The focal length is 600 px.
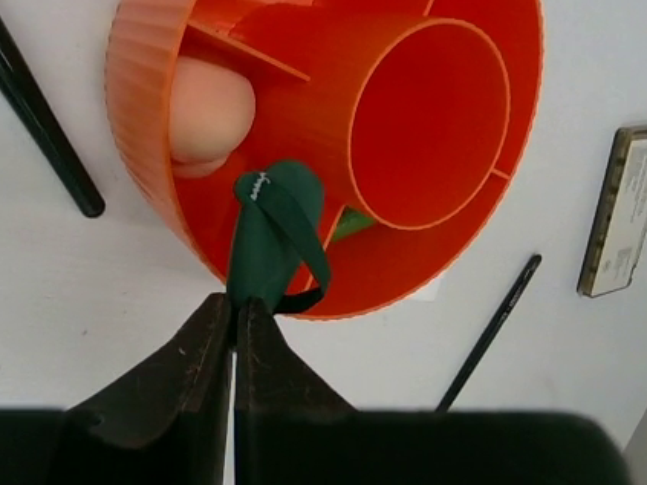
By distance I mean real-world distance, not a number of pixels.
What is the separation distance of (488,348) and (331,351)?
0.473ft

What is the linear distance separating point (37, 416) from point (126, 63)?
167mm

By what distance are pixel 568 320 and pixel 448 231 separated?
28.9 cm

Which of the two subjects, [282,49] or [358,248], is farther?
[358,248]

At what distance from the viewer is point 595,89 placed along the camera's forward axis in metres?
0.40

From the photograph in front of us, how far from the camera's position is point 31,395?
260 mm

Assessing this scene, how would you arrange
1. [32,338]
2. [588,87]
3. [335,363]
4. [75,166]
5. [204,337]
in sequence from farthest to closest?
[588,87] > [335,363] > [32,338] > [75,166] > [204,337]

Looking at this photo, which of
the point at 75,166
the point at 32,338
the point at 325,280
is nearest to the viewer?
the point at 325,280

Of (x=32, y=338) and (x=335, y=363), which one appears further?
(x=335, y=363)

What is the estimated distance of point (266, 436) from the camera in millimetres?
34

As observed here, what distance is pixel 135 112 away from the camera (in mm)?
175

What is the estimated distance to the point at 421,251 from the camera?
0.802 ft

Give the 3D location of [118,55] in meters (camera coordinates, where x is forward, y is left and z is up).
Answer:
(0.188, 0.067, 0.061)

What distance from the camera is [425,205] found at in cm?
19.6

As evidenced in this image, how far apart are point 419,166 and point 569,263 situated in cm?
29.8

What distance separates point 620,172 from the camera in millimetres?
437

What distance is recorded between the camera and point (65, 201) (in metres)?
0.24

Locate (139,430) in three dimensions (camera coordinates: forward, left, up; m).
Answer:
(0.067, 0.021, -0.022)

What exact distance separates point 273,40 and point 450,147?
0.07 meters

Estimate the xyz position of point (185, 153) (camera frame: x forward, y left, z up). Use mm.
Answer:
(181, 42, 27)

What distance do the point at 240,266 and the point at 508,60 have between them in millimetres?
147

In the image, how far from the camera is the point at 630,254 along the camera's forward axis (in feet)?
1.58

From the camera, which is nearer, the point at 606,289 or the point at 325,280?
the point at 325,280
